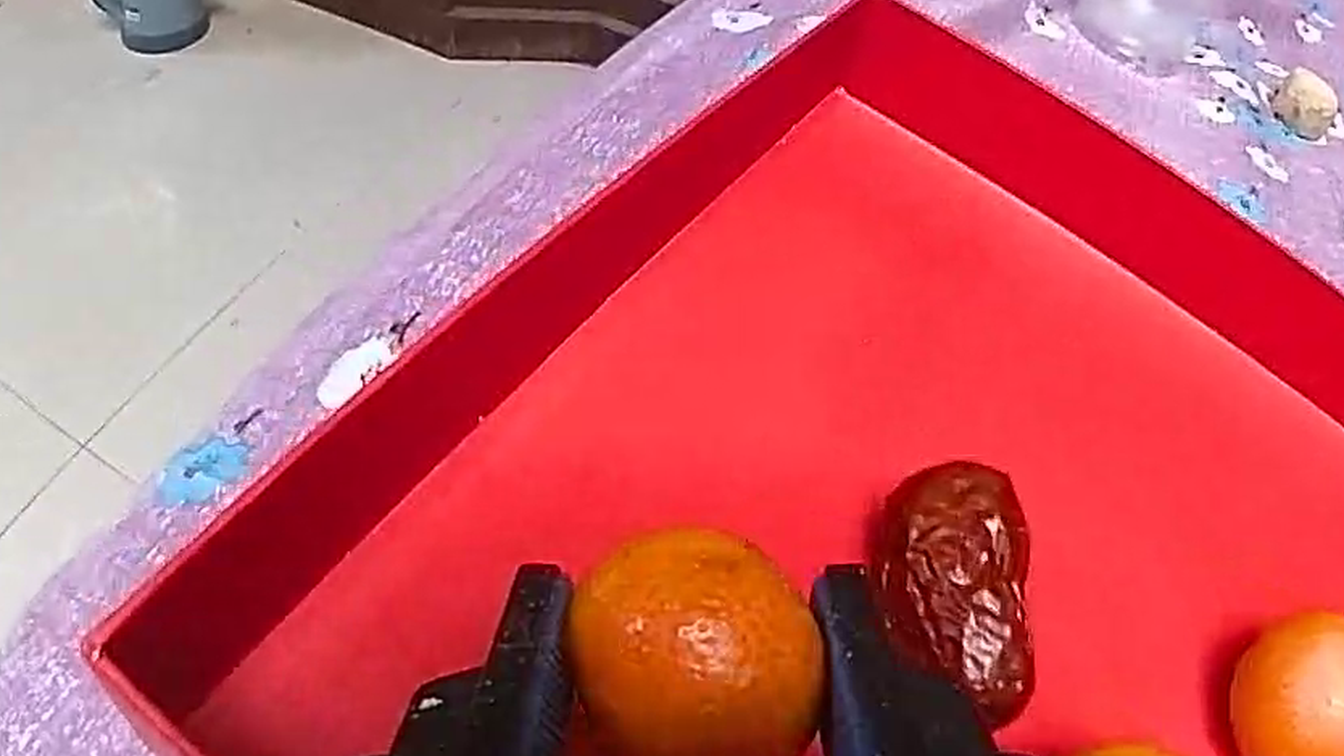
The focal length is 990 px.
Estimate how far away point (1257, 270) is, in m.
0.229
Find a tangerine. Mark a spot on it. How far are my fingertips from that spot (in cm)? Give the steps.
Where the fingertips would meet: at (693, 593), depth ≈ 13.1 cm
Tangerine: at (693, 650), depth ≈ 9.8 cm
Forward = object depth − fingertip depth = 9.8 − 13.1 = -3.3 cm
Right of the fingertips ≈ 0.0 cm
Down from the fingertips ≈ -0.2 cm
Total distance = √(forward² + right² + down²) = √((-3.3)² + 0.0² + (-0.2)²) = 3.3 cm
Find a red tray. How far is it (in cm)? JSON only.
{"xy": [1020, 87], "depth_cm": 23.8}
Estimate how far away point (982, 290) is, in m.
0.225
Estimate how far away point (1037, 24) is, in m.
0.361
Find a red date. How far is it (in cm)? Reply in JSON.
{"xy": [961, 585], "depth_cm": 14.5}
